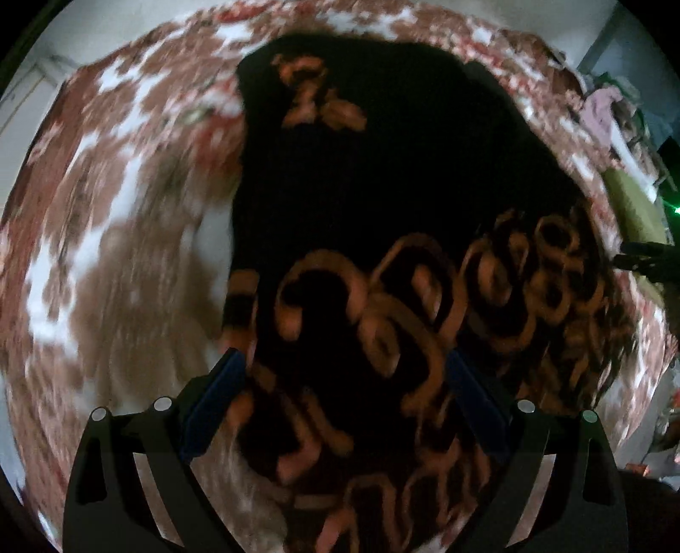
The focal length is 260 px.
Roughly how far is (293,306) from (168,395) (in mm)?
137

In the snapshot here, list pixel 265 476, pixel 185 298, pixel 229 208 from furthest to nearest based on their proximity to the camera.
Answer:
pixel 229 208
pixel 185 298
pixel 265 476

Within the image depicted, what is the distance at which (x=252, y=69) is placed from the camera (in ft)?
0.845

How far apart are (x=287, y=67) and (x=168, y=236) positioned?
0.822 feet

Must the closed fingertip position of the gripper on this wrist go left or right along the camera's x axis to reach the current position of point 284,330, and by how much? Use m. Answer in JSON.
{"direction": "left", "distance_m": 0.043}

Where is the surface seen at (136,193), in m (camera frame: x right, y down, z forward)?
(-0.246, -0.102, 0.223)

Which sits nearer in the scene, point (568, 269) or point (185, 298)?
point (185, 298)

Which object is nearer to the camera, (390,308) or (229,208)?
(390,308)

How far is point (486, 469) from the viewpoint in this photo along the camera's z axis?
16.2 centimetres

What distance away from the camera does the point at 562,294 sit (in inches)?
9.14

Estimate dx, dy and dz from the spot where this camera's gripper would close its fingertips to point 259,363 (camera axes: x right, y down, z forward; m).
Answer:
(-0.060, 0.024, 0.039)

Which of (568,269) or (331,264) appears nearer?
(331,264)

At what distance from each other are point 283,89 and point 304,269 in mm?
230

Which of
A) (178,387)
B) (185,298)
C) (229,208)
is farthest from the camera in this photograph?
(229,208)

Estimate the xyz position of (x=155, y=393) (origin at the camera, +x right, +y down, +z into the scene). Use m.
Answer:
(-0.162, 0.098, 0.164)

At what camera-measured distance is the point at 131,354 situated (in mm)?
171

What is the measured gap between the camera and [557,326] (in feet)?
0.719

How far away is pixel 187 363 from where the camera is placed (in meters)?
0.177

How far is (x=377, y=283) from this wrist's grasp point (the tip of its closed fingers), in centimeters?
8.9

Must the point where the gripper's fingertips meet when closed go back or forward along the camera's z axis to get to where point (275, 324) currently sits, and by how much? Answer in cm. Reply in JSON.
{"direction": "forward", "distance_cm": 5.0}

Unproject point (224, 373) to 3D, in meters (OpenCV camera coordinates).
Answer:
(-0.048, 0.038, 0.092)

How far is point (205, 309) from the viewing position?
195 mm

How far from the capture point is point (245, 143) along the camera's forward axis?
247mm

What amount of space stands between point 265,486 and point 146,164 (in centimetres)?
36.7

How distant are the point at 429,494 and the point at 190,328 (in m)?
0.235

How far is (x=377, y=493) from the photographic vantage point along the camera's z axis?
14.0cm

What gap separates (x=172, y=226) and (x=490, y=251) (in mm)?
323
